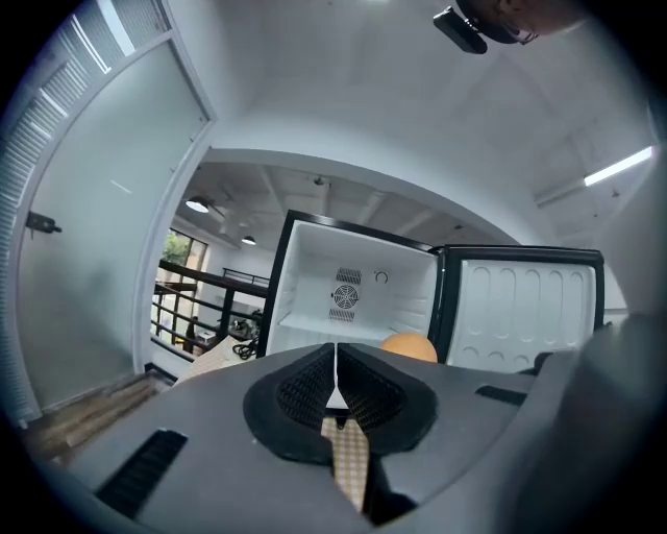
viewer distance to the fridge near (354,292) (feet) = 2
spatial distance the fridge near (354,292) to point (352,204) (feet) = 9
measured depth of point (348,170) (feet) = 4
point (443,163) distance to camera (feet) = 5
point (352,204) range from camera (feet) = 10
